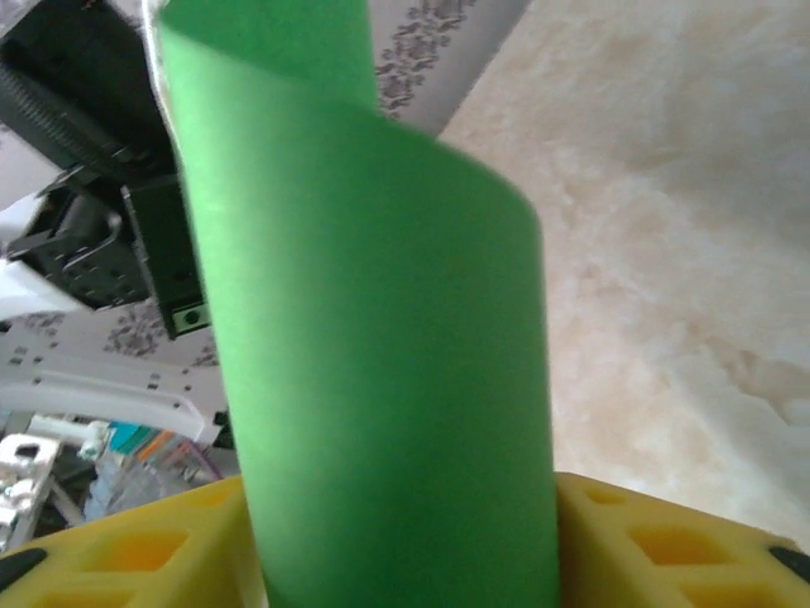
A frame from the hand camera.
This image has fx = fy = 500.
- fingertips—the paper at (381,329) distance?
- 0.045 metres
